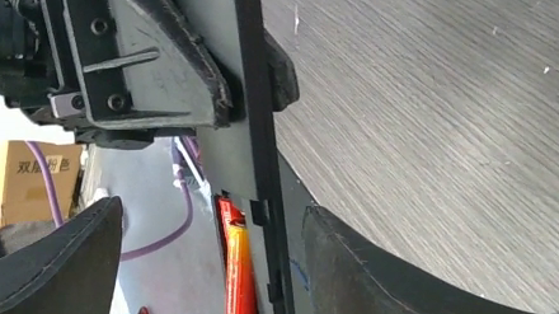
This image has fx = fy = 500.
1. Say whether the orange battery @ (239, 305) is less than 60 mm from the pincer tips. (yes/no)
Yes
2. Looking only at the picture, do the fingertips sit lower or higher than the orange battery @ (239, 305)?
Higher
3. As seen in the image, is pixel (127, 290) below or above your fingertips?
Below
